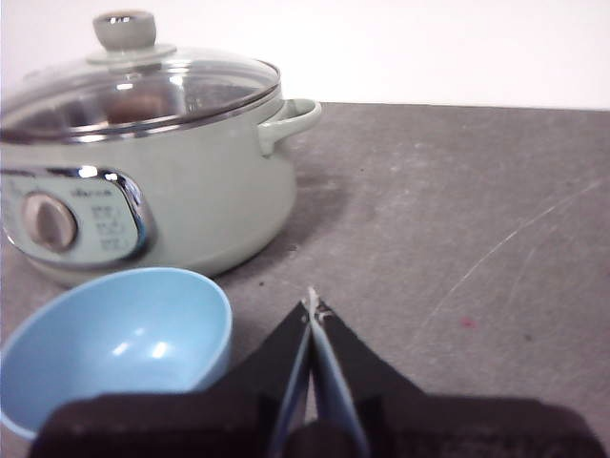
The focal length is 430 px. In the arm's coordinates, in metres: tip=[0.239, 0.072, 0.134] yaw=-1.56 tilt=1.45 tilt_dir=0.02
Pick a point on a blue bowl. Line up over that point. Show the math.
Blue bowl: pixel (138, 329)
Spot straight below the gripper: below the image
Offset right in the image ≈ -0.119 m
Offset up in the image ≈ 0.113 m
Image right, in the arm's axes = (cos(yaw), sin(yaw)) = (cos(-1.56), sin(-1.56)) = (0.011, -1.000)
Image up, in the arm's axes = (-sin(yaw), cos(yaw)) = (1.000, 0.011)
Move = offset right × image right + offset up × image up = -0.119 × (0.011, -1.000) + 0.113 × (1.000, 0.011) = (0.112, 0.120) m
New position = tip + move = (0.239, 0.072) + (0.112, 0.120) = (0.351, 0.192) m
Distance to move = √(0.112² + 0.120²) = 0.164 m
Already lined up (within 0.02 m)? 0.164 ≥ 0.02, so no
